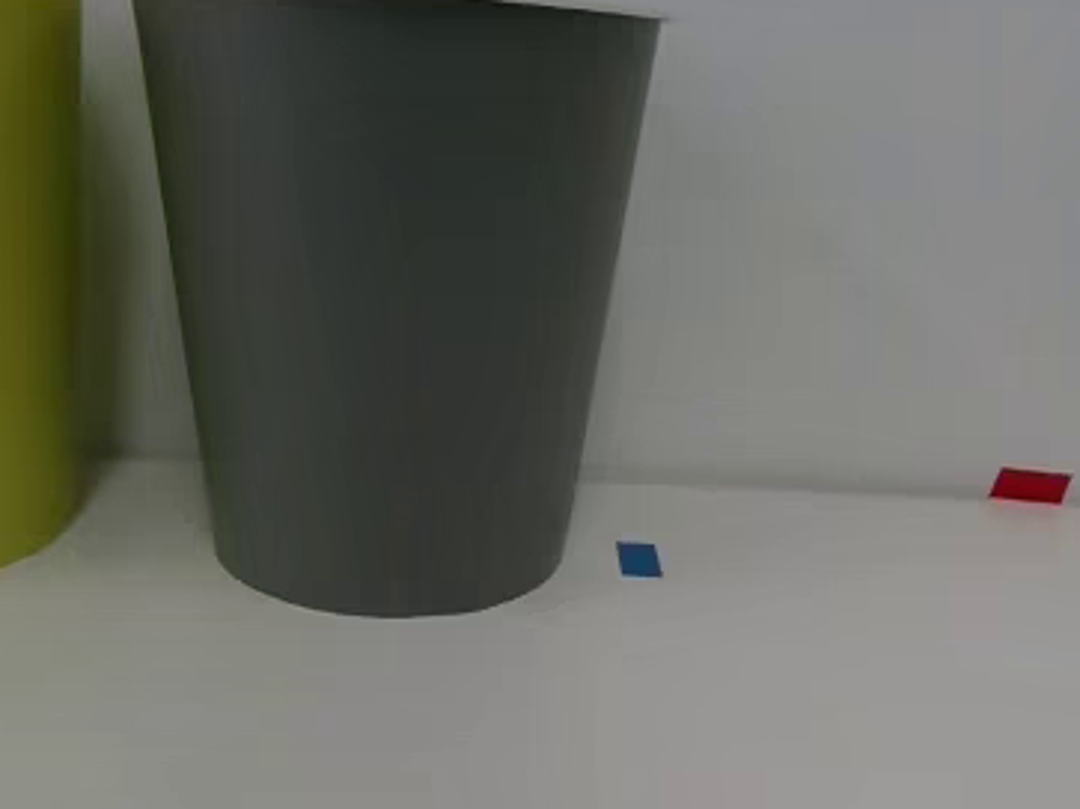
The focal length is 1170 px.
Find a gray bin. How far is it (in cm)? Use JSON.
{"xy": [394, 278], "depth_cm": 40.2}
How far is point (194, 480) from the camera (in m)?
0.586
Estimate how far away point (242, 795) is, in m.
0.357
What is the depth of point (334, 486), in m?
0.443
